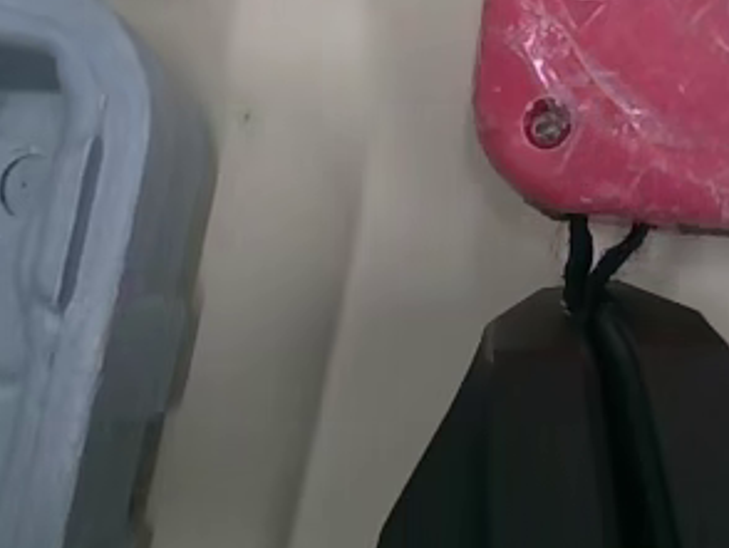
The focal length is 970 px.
Could you tell me how far apart the surface at (410,521) and the surface at (90,212) really are?
A. 1.1 centimetres
B. 4.1 centimetres
C. 2.1 centimetres
B. 4.1 centimetres

Could you tell me how far apart the surface at (21,445) and the surface at (283,249) really are?
A. 0.7 centimetres
B. 3.1 centimetres
C. 1.5 centimetres
B. 3.1 centimetres

Could you tell me how far apart the surface at (675,197) and the surface at (231,321) really are?
A. 16.6 centimetres
B. 8.9 centimetres
C. 4.8 centimetres
C. 4.8 centimetres

